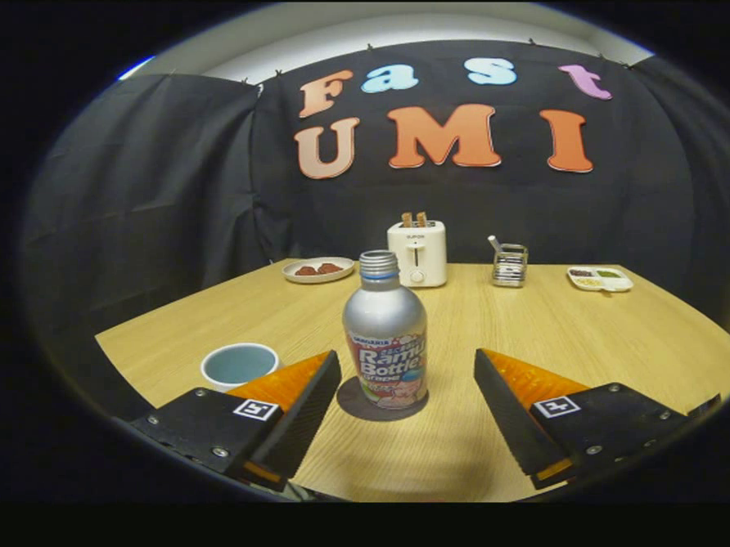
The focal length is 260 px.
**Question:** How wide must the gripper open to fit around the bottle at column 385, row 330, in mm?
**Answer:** roughly 68 mm

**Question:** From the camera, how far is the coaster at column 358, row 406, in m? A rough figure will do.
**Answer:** It's 0.25 m away.

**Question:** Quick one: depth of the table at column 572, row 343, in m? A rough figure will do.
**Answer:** I'd say 0.32 m.

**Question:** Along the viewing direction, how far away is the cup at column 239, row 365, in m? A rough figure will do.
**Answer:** The cup at column 239, row 365 sits about 0.21 m away.

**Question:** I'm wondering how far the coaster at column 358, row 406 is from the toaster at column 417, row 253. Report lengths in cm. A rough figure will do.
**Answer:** They're about 47 cm apart.

